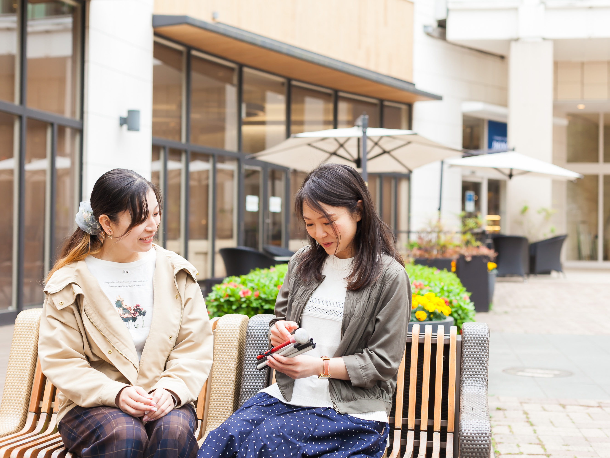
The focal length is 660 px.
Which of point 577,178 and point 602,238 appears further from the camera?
point 602,238

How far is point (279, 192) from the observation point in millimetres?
14674

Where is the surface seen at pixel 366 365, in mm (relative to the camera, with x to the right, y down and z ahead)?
(216, 479, 2312)

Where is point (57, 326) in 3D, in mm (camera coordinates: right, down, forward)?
(-920, 360, 2453)

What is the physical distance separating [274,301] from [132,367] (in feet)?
7.75

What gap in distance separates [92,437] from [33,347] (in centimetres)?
79

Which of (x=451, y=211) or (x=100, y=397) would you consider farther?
(x=451, y=211)

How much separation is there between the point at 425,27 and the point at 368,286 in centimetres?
1671

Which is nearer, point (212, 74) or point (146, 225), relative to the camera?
point (146, 225)

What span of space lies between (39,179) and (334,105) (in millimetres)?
8653

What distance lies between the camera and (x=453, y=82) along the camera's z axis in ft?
61.7

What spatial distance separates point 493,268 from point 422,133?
24.1ft

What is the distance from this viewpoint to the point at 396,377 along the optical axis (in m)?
2.59

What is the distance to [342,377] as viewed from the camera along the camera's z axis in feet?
7.64

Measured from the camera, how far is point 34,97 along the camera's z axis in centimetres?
906

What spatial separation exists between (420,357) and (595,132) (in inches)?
865

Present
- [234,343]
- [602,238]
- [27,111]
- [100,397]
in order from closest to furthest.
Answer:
[100,397]
[234,343]
[27,111]
[602,238]

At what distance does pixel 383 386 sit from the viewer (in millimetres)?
2452

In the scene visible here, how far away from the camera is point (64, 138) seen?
31.6 feet

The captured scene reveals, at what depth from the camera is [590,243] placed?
74.3 feet

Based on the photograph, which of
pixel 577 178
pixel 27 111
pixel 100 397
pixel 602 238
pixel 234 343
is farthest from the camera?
pixel 602 238

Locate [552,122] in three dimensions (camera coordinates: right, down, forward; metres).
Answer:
(7.54, -3.23, 20.07)

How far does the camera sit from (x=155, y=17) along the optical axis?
10845mm
